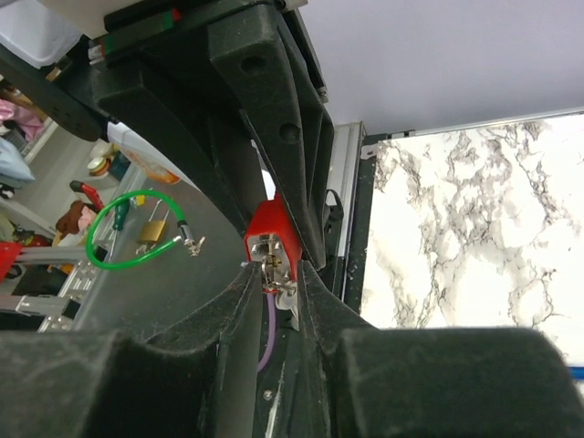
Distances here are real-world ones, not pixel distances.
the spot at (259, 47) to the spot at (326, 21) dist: 485 mm
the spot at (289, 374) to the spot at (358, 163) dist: 359 mm
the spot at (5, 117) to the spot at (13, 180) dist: 300 mm
